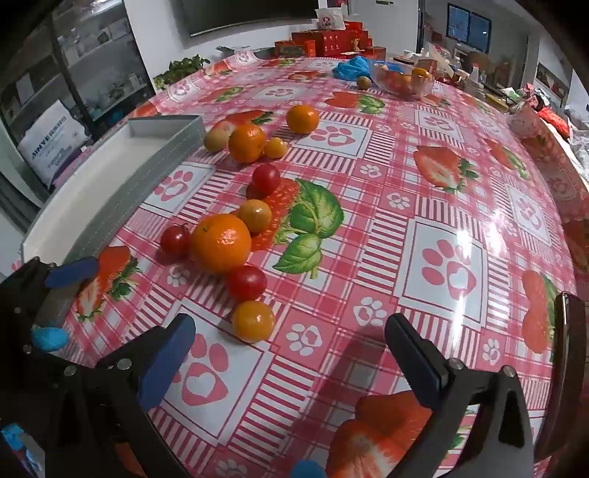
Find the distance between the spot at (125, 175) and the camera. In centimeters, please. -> 23.0 cm.
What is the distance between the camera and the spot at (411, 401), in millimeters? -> 89 mm.
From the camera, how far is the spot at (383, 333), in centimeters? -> 11.4 cm.
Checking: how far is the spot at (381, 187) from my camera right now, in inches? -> 6.8 in.
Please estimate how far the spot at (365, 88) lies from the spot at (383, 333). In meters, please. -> 0.382 m.
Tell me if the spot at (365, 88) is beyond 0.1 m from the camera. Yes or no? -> Yes.
